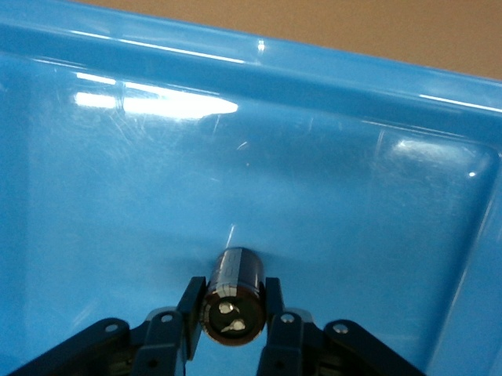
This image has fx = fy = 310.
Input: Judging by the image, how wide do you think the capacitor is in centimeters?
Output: 2.6cm
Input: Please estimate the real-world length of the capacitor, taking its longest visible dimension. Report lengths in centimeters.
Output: 5.1cm
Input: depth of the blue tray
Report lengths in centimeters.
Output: 16.4cm
